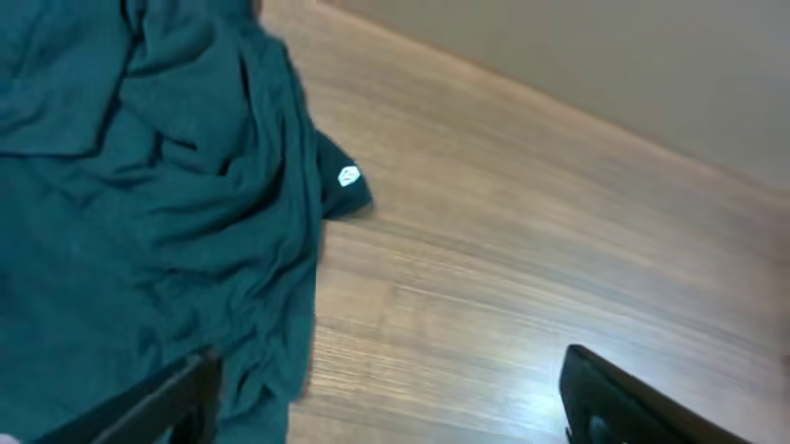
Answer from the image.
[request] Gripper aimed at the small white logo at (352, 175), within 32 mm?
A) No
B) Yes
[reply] A)
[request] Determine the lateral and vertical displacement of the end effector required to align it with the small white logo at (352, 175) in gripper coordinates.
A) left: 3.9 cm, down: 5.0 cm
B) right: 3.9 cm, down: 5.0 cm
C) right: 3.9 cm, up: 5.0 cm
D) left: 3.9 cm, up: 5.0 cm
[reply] A)
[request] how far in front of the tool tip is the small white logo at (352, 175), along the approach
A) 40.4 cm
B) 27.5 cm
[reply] B)
